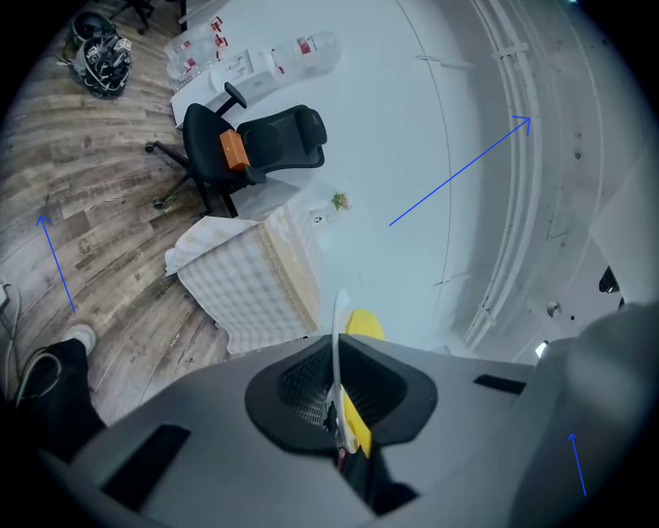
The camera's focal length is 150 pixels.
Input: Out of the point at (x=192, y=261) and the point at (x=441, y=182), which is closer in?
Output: Pretty sure it's the point at (x=192, y=261).
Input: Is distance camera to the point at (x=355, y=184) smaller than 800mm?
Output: no
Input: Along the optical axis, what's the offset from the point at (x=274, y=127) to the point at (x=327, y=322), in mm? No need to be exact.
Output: by 1245mm
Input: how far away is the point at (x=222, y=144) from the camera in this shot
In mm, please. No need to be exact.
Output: Roughly 738mm from the viewpoint.
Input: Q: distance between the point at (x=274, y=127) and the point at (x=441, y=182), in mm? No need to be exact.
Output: They're about 1588mm apart.
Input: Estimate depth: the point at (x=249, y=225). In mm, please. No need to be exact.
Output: 480mm.
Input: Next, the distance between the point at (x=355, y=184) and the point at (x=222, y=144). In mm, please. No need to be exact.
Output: About 1074mm apart.
